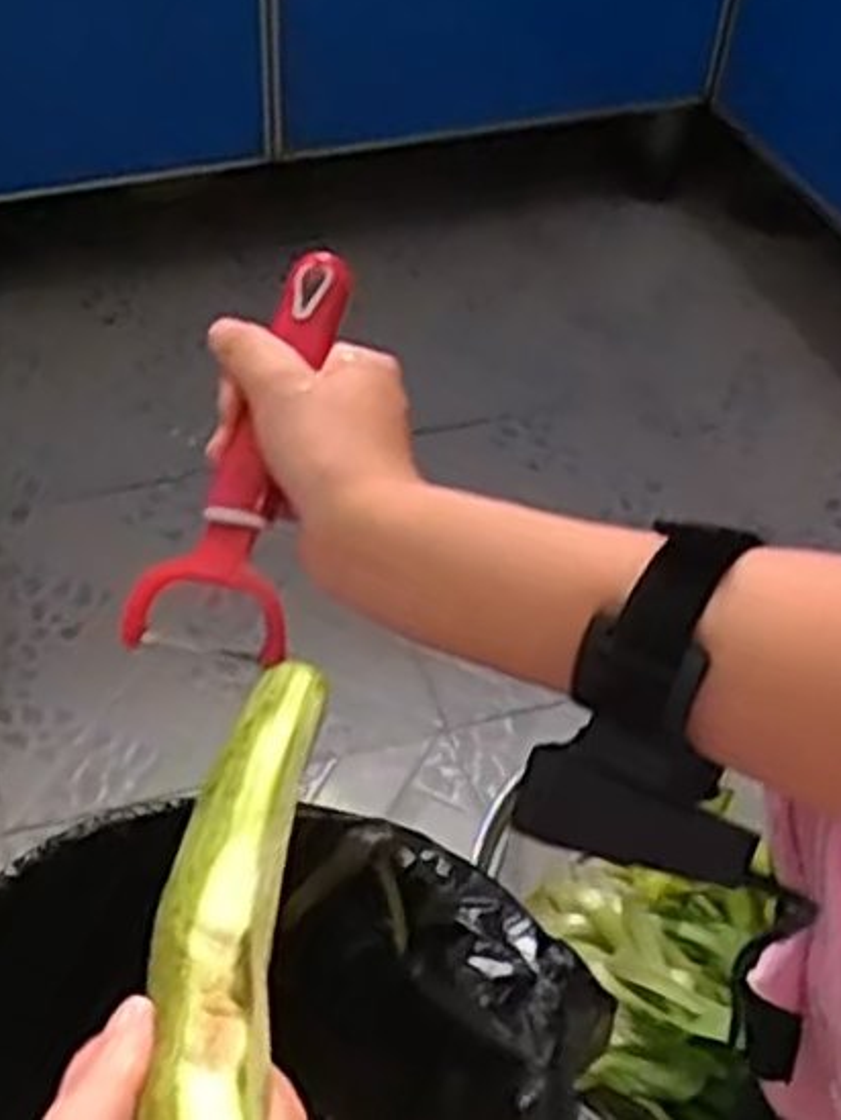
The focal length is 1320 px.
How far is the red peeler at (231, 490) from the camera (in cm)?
47.7
